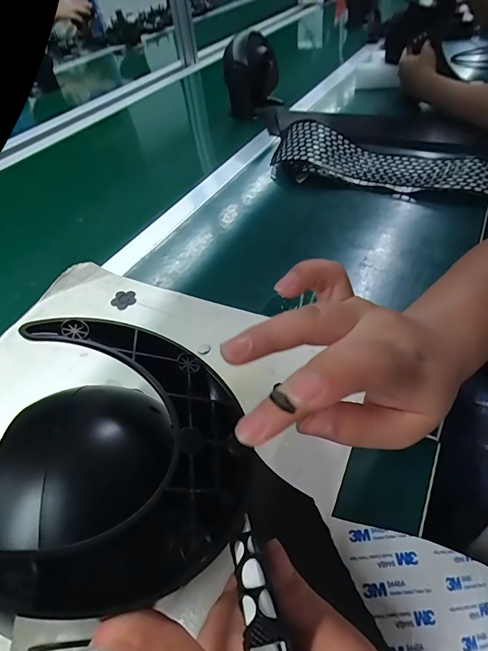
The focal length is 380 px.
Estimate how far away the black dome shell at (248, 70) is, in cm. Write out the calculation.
Opposite edges: (234, 36), (252, 119)
Actual size: about 17.0 cm
Size in the image = sqrt((252 - 234)^2 + (119 - 36)^2) = 85 px
Depth = focal length * actual size / size in the image = 380 * 17.0 / 85 = 76.0 cm
